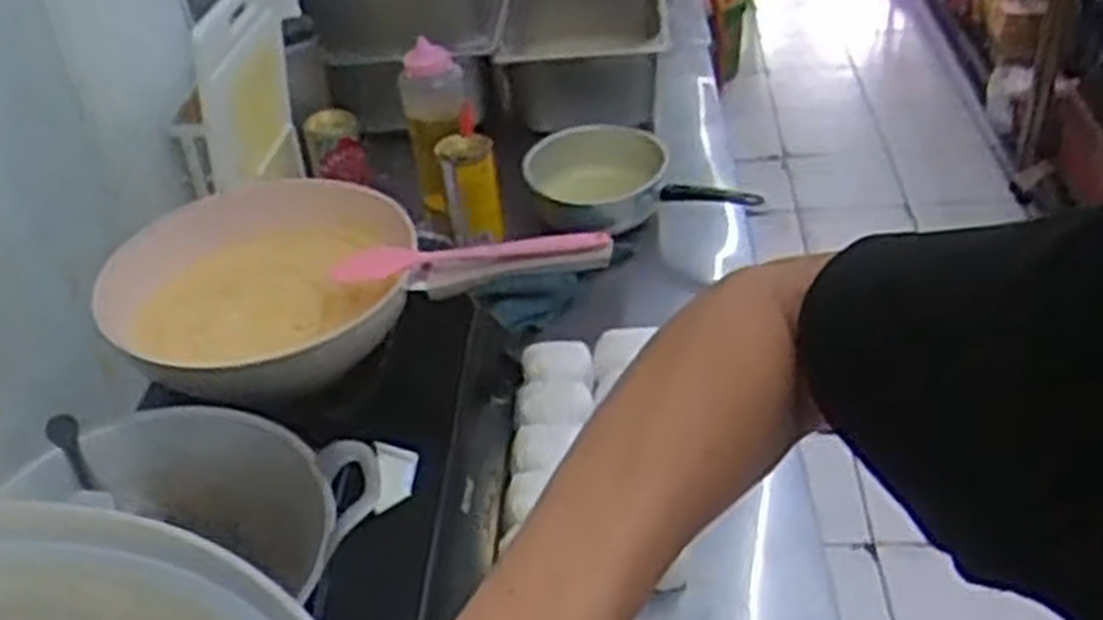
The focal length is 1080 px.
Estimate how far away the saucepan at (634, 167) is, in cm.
139.8
